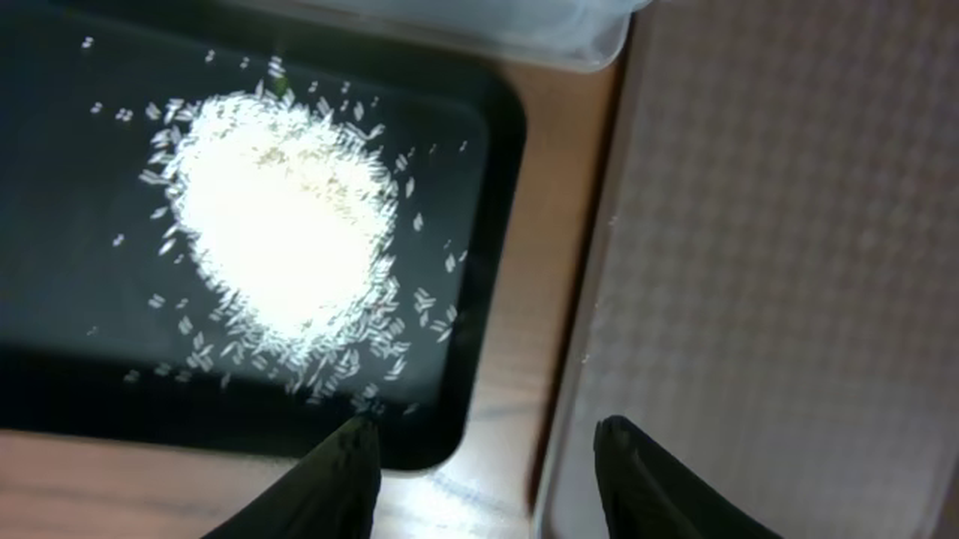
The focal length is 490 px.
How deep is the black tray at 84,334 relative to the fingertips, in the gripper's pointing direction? Only counting the approach direction, the black tray at 84,334 is forward of the fingertip plane by 12.1 cm.
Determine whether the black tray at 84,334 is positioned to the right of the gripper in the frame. No
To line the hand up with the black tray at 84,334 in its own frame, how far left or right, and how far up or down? To line the gripper up with the black tray at 84,334 in its own frame, it should move 18.9 cm left and 5.6 cm down.
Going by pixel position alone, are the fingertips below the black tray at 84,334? Yes.
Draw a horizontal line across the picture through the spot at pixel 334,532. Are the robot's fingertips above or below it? In the picture, the robot's fingertips are above the spot at pixel 334,532.
